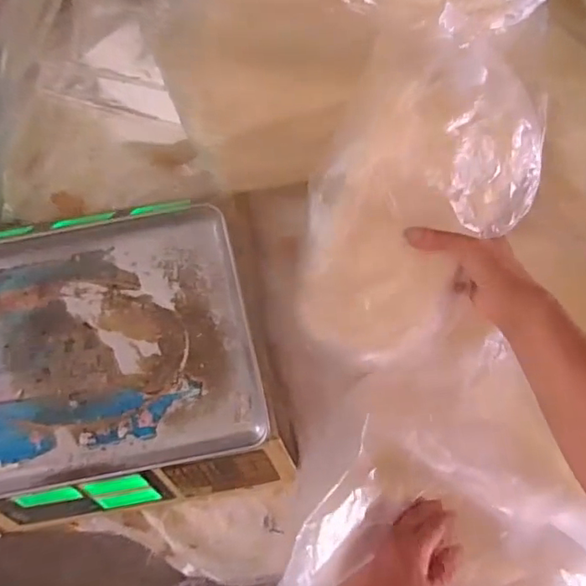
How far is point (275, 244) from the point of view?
1.882 feet

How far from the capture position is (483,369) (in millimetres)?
464

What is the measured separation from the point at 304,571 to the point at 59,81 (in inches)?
20.49

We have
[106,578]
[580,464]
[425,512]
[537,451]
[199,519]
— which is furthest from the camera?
[106,578]

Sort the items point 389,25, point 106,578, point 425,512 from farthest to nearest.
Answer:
point 106,578 > point 425,512 > point 389,25

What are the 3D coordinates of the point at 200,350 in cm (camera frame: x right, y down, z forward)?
(-8.3, 5.3, 51.0)

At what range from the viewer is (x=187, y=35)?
43.4 cm

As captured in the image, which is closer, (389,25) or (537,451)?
(389,25)

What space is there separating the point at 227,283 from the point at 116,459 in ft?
0.653

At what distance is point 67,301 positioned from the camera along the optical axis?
0.521 meters

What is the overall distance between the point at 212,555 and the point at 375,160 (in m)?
0.500

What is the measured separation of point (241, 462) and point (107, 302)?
8.28 inches

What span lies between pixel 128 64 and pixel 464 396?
498 mm

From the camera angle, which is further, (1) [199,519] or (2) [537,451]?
(1) [199,519]

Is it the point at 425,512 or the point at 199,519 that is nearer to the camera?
the point at 425,512

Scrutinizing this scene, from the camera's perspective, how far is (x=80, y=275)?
0.515 meters

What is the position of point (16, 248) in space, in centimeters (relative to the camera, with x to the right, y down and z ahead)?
(-25.0, -4.3, 52.1)

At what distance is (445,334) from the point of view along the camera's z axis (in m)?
0.477

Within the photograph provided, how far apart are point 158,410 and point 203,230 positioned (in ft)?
0.584

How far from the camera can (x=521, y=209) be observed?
0.386m

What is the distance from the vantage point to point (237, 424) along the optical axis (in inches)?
20.14

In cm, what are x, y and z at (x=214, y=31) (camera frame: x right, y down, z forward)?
(-6.1, -21.4, 42.3)

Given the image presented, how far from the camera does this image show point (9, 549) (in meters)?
1.274
